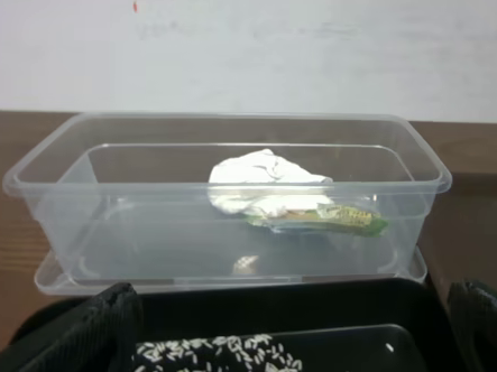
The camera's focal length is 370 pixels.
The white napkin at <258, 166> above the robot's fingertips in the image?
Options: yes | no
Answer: yes
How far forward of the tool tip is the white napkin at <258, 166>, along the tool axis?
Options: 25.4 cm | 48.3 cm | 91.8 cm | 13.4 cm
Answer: 25.4 cm
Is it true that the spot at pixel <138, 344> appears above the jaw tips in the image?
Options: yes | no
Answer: no
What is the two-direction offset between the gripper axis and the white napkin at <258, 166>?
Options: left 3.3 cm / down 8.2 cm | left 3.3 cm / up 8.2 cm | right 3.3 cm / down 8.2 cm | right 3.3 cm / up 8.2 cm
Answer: left 3.3 cm / down 8.2 cm
